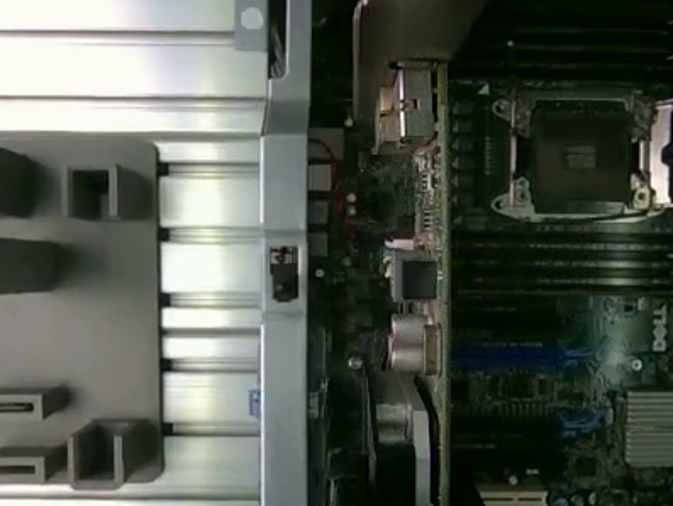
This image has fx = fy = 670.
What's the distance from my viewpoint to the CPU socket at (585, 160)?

38.5 cm

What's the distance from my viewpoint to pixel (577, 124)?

38.6 cm

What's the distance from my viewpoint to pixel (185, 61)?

41.3 cm

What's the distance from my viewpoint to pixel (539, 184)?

38.6 cm

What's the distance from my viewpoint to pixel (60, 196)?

41.1 cm

